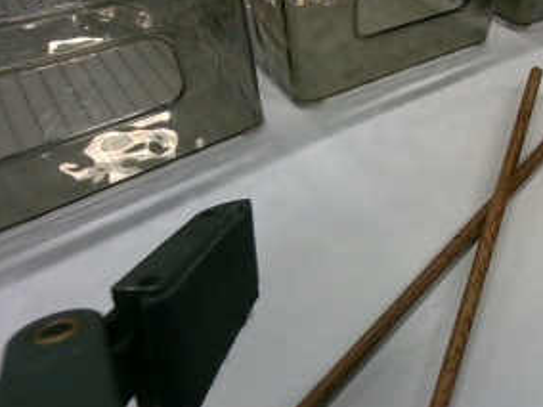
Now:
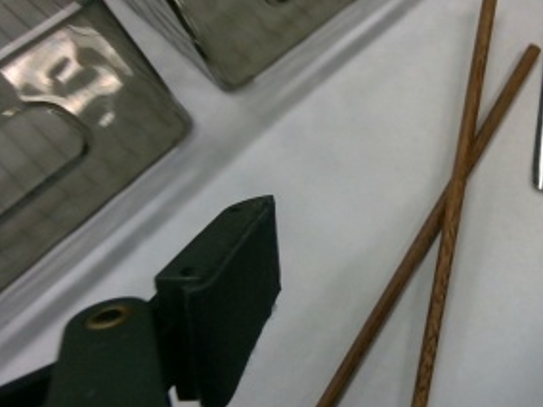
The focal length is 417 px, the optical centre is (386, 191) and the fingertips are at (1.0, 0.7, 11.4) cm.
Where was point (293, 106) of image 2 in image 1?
[354, 124]
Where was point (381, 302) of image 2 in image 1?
[414, 284]
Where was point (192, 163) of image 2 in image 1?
[254, 149]
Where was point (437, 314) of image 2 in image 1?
[472, 300]
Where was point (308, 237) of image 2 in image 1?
[348, 222]
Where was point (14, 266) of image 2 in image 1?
[72, 194]
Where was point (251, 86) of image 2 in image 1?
[320, 105]
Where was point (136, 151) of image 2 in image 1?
[207, 129]
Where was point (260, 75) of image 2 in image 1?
[331, 98]
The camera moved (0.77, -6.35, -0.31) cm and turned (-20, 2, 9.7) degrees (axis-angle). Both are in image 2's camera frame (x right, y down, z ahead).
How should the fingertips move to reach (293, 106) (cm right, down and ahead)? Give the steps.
Match in image 1: (354, 124)
Lens distortion: small
Corrected for the turn = (354, 124) rotated by (20, -2, -9.7) degrees = (308, -32)
Parallax in y = -32 − 106 = -138 px
Pixels from centre = -32 − 191 = -223 px
Depth = (focal length × move down − pixels from centre × move ahead) / parallax = (417 × (-6.35) − (-223) × (-0.31)) / (-138) = (-2647.95 − 69.13) / (-138) = -2717.08 / (-138) = 19.7 cm
Right of the camera = (x − centre x) × depth / focal length = (293 − 386) × 19.7 / 417 = -4.4 cm
Down from the camera = (y − centre y) × depth / focal length = (106 − 191) × 19.7 / 417 = -4.0 cm
From the fingertips = (right, down, depth) − fingertips = (-4.4, -4.0, 19.7) − (1.0, 0.7, 11.4) = (-5.4, -4.7, 8.3) cm
Would the fingertips close on that exact spot? no
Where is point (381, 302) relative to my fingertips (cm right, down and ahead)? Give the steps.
Match in image 1: (414, 284)
Lens distortion: small
Corrected for the turn = (414, 284) rotated by (20, -2, -9.7) degrees = (402, 133)
Parallax in y = 133 − 302 = -169 px
Pixels from centre = 133 − 191 = -58 px
Depth = (focal length × move down − pixels from centre × move ahead) / parallax = (417 × (-6.35) − (-58) × (-0.31)) / (-169) = (-2647.95 − 17.98) / (-169) = -2665.93 / (-169) = 15.8 cm
Right of the camera = (x − centre x) × depth / focal length = (381 − 386) × 15.8 / 417 = -0.2 cm
Down from the camera = (y − centre y) × depth / focal length = (302 − 191) × 15.8 / 417 = 4.2 cm
From the fingertips = (right, down, depth) − fingertips = (-0.2, 4.2, 15.8) − (1.0, 0.7, 11.4) = (-1.2, 3.5, 4.4) cm
Would the fingertips close on that exact spot? no
